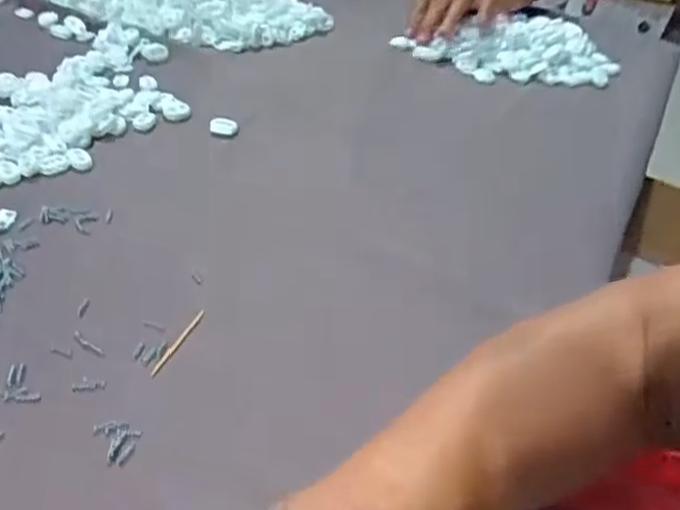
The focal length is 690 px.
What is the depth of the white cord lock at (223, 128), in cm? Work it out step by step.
Opposite edges: (209, 127), (238, 127)
True size ≈ 2.3 cm
Size in pixels = 238 − 209 = 29 px
Distance from the camera = focal length × true size ÷ size in pixels = 690 × 2.3 ÷ 29 = 54.7 cm
